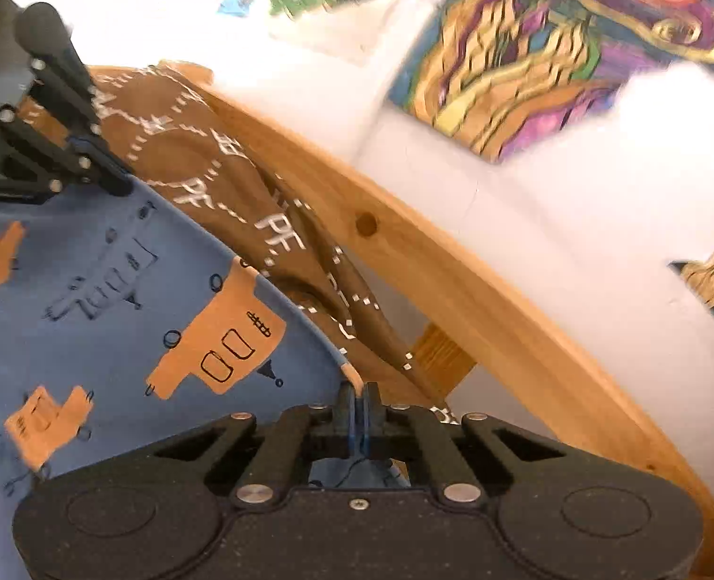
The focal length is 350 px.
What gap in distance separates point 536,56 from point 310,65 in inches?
10.24

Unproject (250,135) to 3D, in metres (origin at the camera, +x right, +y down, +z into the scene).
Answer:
(-0.109, -0.159, 0.326)

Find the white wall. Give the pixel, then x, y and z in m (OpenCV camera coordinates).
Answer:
(568,227), at (0.164, -0.050, 0.236)

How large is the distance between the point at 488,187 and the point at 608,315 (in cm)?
14.3

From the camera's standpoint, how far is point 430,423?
8.5 cm

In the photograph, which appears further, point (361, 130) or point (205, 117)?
point (361, 130)

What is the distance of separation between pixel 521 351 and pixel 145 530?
22.7 centimetres

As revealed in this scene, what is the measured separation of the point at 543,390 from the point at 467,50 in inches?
11.29

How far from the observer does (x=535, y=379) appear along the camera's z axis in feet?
0.688

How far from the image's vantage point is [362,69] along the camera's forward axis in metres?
0.320

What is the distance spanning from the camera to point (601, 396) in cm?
18.1

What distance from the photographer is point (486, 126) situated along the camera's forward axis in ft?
0.854

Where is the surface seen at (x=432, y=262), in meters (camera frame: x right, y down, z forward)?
(0.053, -0.020, 0.245)

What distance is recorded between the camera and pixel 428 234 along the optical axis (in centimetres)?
24.6

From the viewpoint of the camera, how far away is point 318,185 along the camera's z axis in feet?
0.958

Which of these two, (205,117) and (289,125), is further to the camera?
(289,125)

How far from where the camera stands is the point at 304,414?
93mm

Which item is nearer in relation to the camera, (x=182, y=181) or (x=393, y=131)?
(x=182, y=181)
